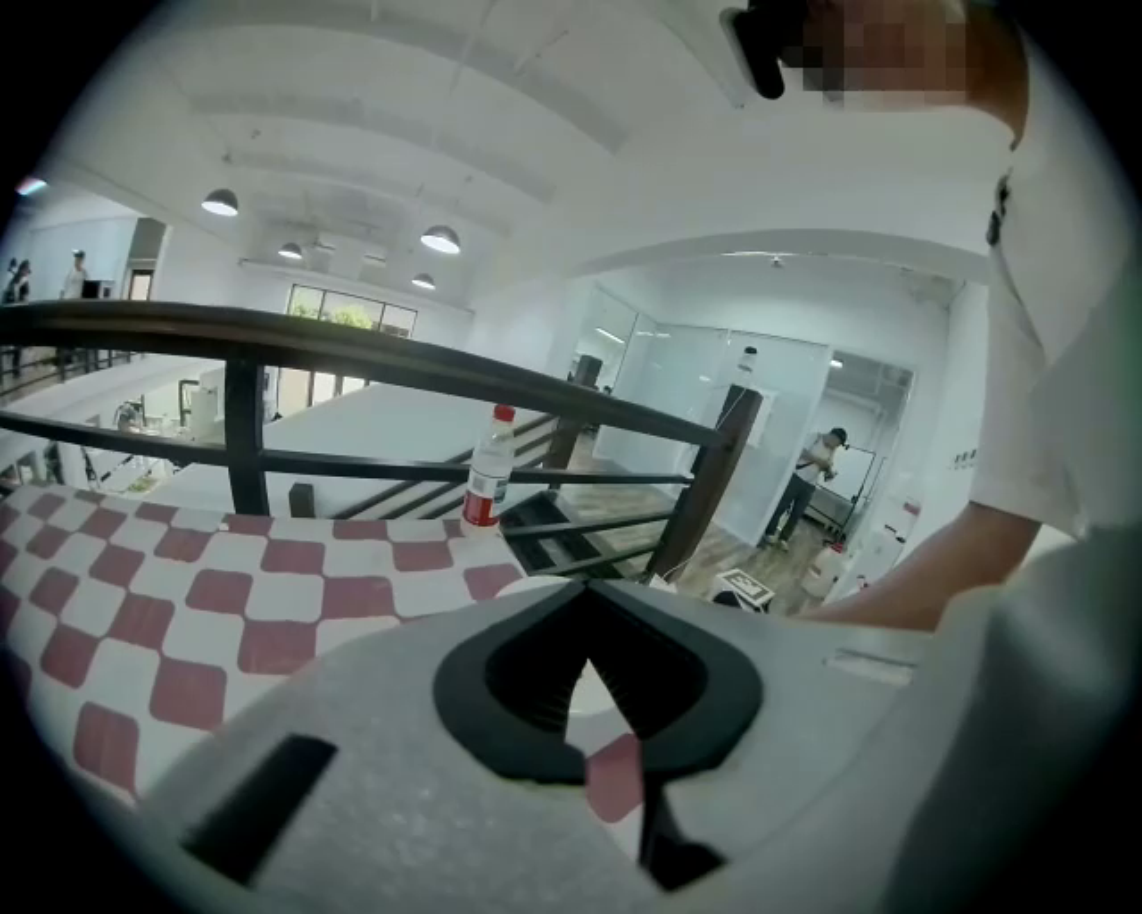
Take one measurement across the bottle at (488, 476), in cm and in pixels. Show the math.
Physical size ≈ 20.8 cm
Edge pixels: (478, 527), (504, 404)
Apparent size = √((504 - 478)² + (527 - 404)²) = 126 px
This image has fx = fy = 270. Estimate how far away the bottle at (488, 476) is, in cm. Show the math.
Distance = focal length × physical size / apparent size = 270 × 20.8 / 126 = 44.6 cm
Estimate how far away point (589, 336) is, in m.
3.790
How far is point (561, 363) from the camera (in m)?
3.381
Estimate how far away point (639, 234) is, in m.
1.815
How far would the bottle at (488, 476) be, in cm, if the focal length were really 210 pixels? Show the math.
Distance = focal length × physical size / apparent size = 210 × 20.8 / 126 = 34.7 cm
